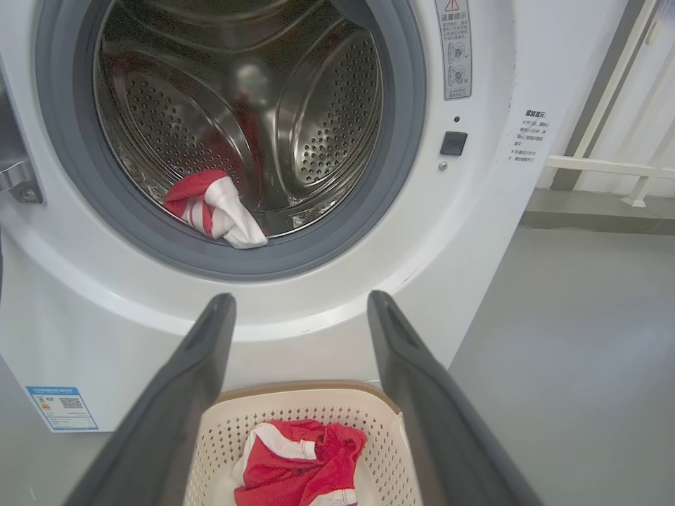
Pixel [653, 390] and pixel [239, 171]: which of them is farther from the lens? pixel [653, 390]
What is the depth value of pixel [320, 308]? 424 mm
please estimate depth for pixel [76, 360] 382 mm
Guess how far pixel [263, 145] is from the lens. 402 mm
